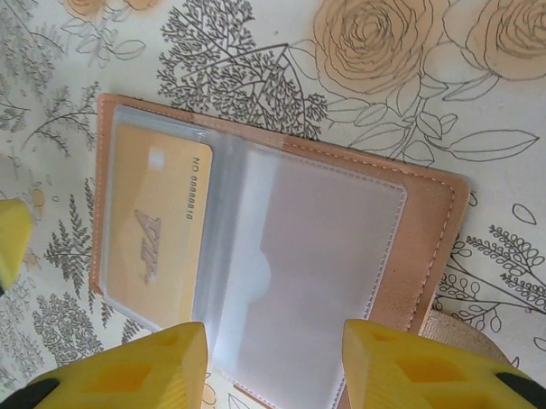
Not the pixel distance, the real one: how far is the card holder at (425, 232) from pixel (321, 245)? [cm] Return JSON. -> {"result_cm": 3.5}
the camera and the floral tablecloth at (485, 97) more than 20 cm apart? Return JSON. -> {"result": false}
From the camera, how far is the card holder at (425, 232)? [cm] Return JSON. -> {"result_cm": 10.7}
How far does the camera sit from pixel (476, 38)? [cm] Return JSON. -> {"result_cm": 9.5}
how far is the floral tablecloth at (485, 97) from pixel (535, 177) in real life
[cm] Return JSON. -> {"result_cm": 2.5}
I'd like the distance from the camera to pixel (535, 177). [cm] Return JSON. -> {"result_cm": 9.3}
